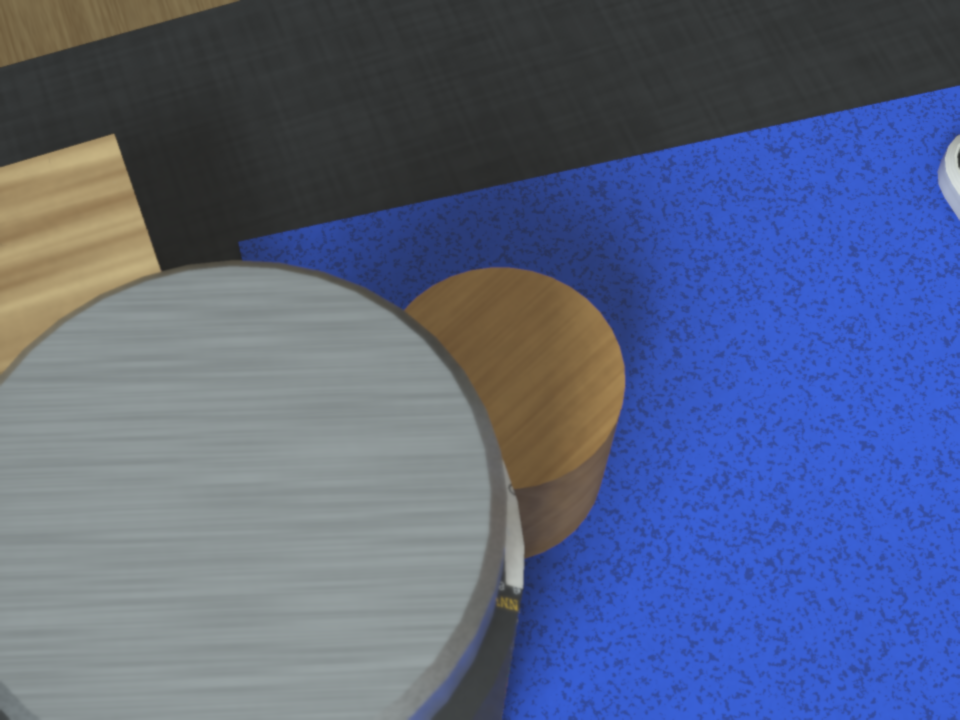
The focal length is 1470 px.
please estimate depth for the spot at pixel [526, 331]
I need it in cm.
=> 25 centimetres
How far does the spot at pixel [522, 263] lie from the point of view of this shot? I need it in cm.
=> 30 centimetres
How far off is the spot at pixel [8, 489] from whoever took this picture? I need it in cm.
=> 17 centimetres
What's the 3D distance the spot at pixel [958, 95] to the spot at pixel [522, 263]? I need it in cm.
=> 10 centimetres
